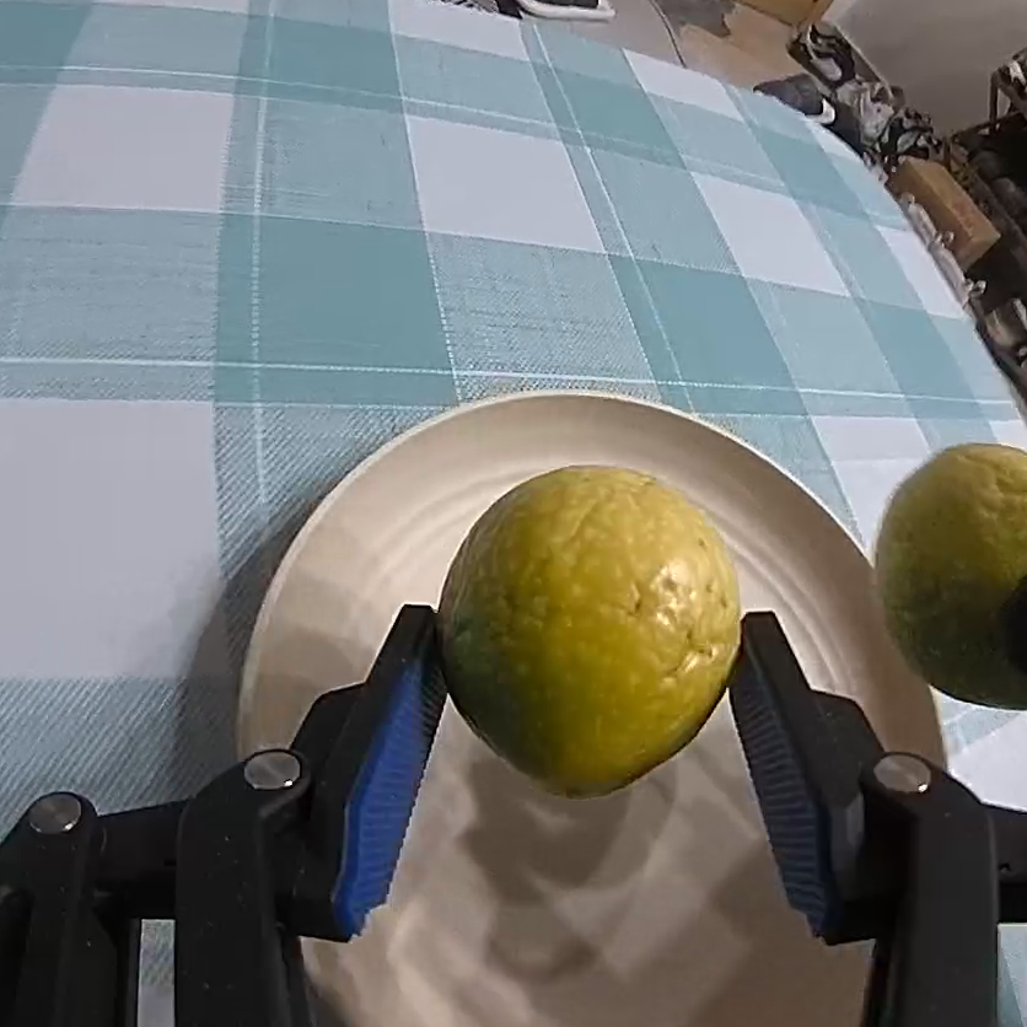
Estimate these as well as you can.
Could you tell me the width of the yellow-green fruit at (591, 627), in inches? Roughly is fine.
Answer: 2 inches
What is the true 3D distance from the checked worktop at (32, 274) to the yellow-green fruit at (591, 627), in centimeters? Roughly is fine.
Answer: It's about 20 centimeters.
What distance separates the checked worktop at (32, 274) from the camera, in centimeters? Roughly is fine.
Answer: That's 18 centimeters.
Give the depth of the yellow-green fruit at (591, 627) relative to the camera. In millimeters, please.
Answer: About 100 millimeters from the camera.
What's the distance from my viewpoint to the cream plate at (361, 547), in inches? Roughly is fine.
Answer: 7 inches from the camera.
